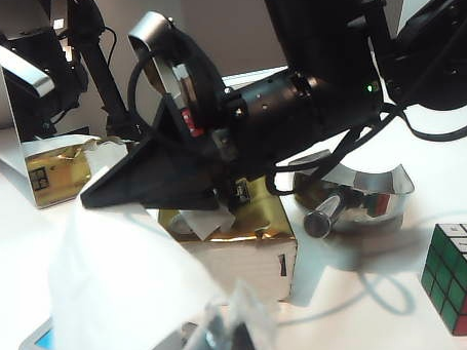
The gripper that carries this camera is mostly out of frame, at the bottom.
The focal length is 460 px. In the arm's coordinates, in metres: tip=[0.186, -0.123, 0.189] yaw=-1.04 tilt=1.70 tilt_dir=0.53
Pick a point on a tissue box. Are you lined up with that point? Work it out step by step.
Tissue box: at (255, 251)
Where the gripper would land if it went straight down: below the picture
Gap right in the picture ≈ -0.003 m
Gap up in the picture ≈ 0.201 m
Picture right, in the arm's axes = (cos(yaw), sin(yaw)) = (cos(-1.04), sin(-1.04)) = (0.506, -0.862)
Picture up, in the arm's axes = (-sin(yaw), cos(yaw)) = (0.862, 0.506)
Move = gap right * picture right + gap up * picture up = -0.003 * (0.506, -0.862) + 0.201 * (0.862, 0.506) = (0.172, 0.104) m
Target = tip + move = (0.186, -0.123) + (0.172, 0.104) = (0.358, -0.019) m
Length of the move = sqrt(0.172^2 + 0.104^2) = 0.201 m
Lined up (within 0.02 m)? 0.201 >= 0.02, so no
